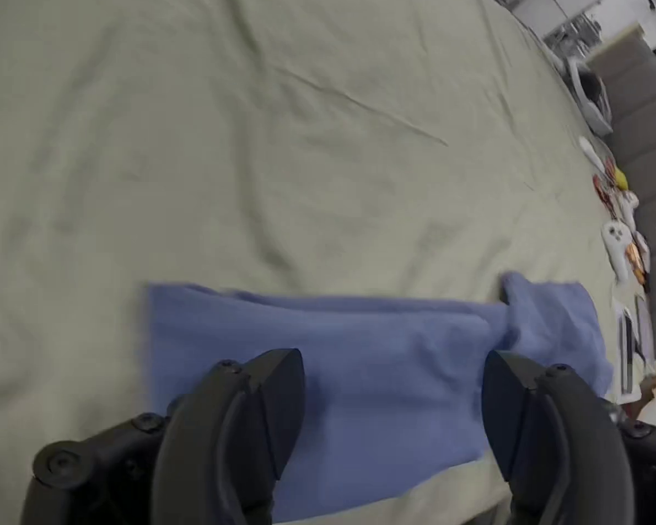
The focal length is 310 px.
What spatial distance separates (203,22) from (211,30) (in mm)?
11

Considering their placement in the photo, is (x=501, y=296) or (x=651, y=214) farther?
(x=651, y=214)

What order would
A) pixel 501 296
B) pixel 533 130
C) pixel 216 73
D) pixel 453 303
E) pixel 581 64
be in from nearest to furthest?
pixel 216 73 → pixel 453 303 → pixel 501 296 → pixel 533 130 → pixel 581 64

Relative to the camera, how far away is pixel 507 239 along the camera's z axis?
0.293m

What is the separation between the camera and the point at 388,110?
0.838ft

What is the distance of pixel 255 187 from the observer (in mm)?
186

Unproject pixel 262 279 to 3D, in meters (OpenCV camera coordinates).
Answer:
(-0.037, 0.010, 0.177)

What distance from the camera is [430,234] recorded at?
0.242m

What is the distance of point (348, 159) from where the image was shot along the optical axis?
0.223 metres

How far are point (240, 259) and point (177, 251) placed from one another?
0.035m

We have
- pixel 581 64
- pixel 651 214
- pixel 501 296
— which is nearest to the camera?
pixel 501 296

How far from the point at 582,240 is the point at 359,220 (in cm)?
44.3

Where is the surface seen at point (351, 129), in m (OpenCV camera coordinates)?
(0.016, -0.104, 0.231)

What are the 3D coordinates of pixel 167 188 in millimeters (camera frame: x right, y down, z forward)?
(-93, -38, 162)

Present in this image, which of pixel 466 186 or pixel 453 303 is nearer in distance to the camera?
pixel 453 303

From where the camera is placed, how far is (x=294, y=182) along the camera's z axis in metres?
0.199

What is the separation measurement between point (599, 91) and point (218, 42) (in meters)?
1.106

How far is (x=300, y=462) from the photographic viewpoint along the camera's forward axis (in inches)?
5.90

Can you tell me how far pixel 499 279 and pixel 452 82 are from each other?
0.252 meters

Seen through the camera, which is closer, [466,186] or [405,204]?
[405,204]

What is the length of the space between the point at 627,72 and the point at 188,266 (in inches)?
52.00

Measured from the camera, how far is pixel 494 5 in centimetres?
58.2

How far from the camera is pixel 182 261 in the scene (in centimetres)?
15.9
